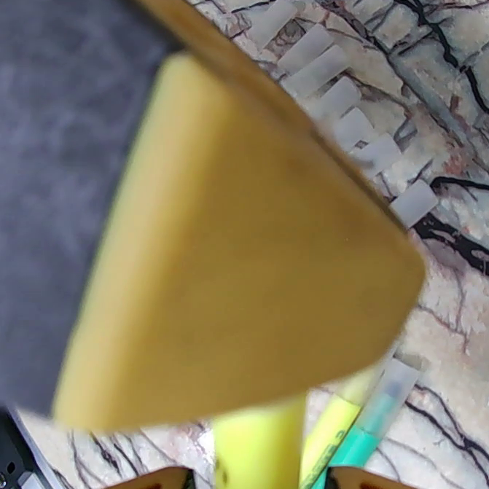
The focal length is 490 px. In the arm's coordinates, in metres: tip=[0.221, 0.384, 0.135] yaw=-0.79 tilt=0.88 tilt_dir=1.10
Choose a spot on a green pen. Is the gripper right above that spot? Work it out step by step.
Green pen: at (398, 380)
Going straight down, the gripper lands at: (273, 451)
Error right in the picture: about 0.012 m
Error up in the picture: about 0.012 m
Picture right, in the arm's axes = (cos(yaw), sin(yaw)) = (cos(-0.79), sin(-0.79)) = (0.704, -0.710)
Picture up, in the arm's axes = (-sin(yaw), cos(yaw)) = (0.710, 0.704)
Move = error right * picture right + error up * picture up = 0.012 * (0.704, -0.710) + 0.012 * (0.710, 0.704) = (0.017, 0.000) m
Target = tip + move = (0.221, 0.384) + (0.017, 0.000) = (0.238, 0.384) m
Length of the move = sqrt(0.017^2 + 0.000^2) = 0.017 m
Lined up (within 0.02 m)? 0.017 < 0.02, so yes
